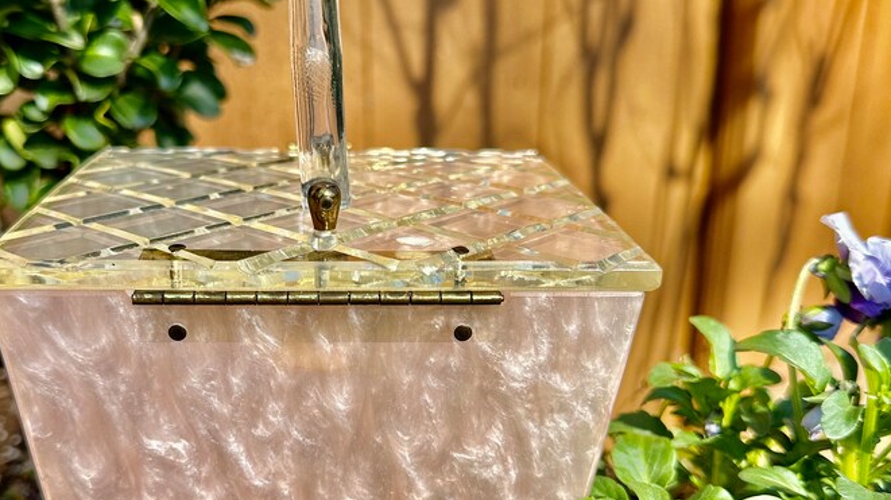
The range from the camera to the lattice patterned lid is 0.269 m.
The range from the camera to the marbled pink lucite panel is 0.281 m.
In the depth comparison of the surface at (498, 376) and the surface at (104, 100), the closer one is the surface at (498, 376).
